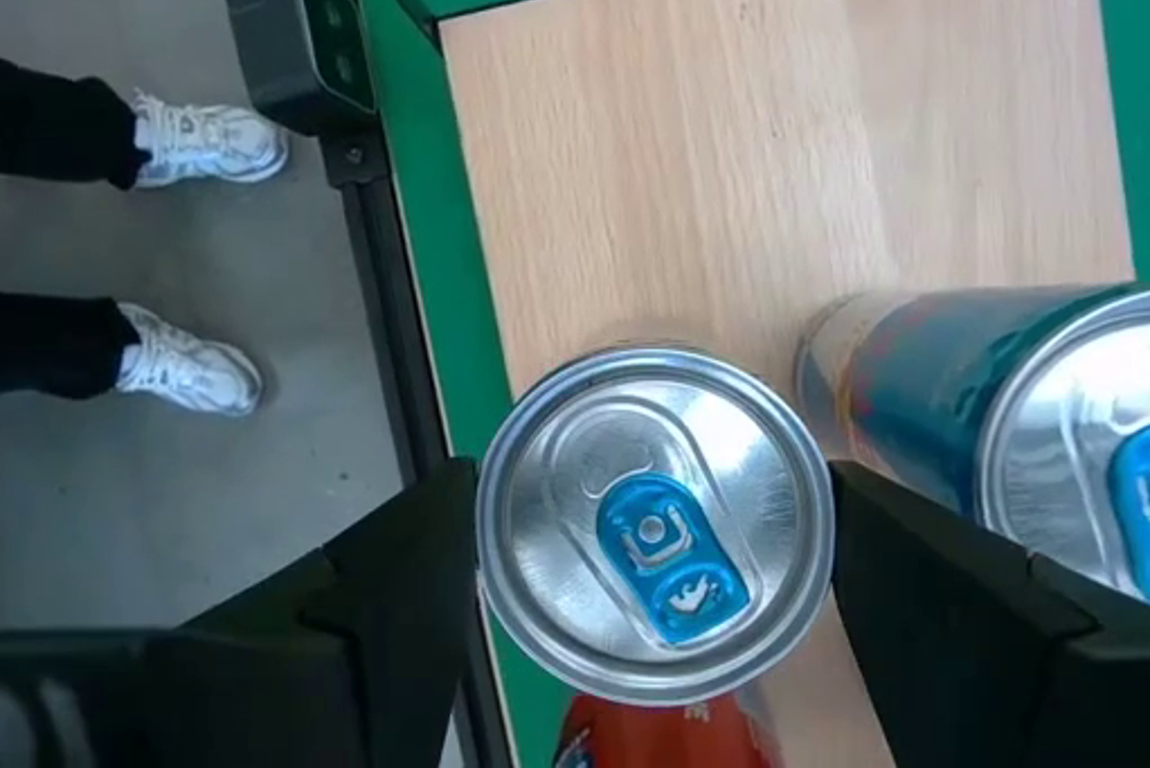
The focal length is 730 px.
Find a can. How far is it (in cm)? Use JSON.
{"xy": [658, 532], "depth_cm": 8.8}
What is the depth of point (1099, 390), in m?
0.098
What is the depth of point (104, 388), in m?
1.046
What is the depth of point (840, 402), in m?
0.169
